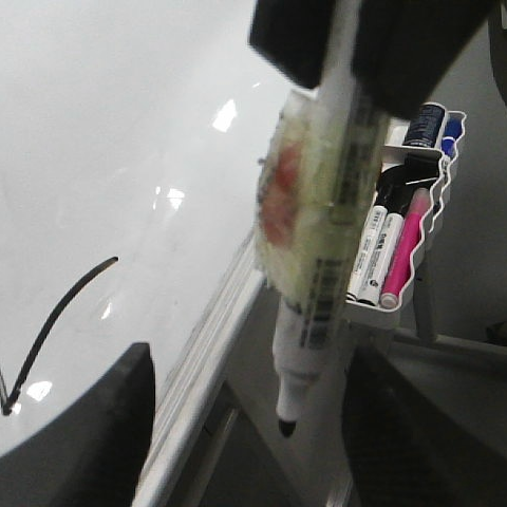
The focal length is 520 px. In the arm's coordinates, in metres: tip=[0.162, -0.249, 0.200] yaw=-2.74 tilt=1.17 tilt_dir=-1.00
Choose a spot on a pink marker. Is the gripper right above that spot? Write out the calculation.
Pink marker: at (411, 235)
Spot straight below the gripper: (274, 417)
Error right in the picture ≈ 0.059 m
Error up in the picture ≈ 0.262 m
Picture right, in the arm's axes = (cos(yaw), sin(yaw)) = (cos(-2.74), sin(-2.74)) = (-0.920, -0.391)
Picture up, in the arm's axes = (-sin(yaw), cos(yaw)) = (0.391, -0.920)
Move = error right × picture right + error up × picture up = 0.059 × (-0.920, -0.391) + 0.262 × (0.391, -0.920) = (0.048, -0.264) m
Target = tip + move = (0.162, -0.249) + (0.048, -0.264) = (0.210, -0.513) m
Length of the move = √(0.048² + (-0.264)²) = 0.268 m
Lined up (within 0.02 m)? 0.268 ≥ 0.02, so no
